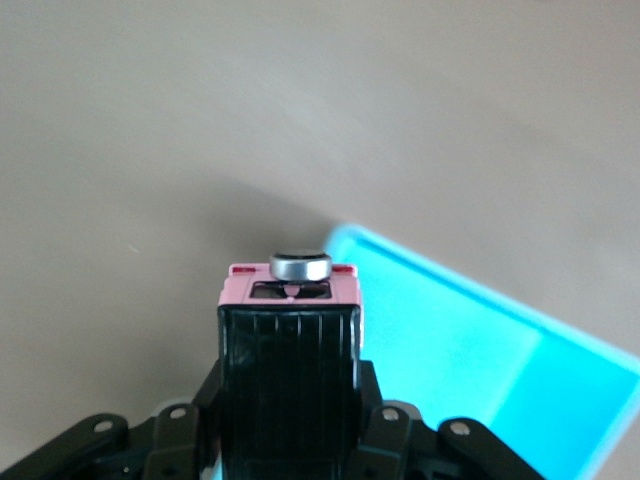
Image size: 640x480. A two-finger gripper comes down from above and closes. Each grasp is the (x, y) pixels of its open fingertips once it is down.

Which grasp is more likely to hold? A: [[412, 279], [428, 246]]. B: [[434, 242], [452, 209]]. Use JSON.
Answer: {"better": "A", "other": "misses"}

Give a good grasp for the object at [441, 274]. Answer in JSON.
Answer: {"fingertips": [[418, 280], [433, 251]]}

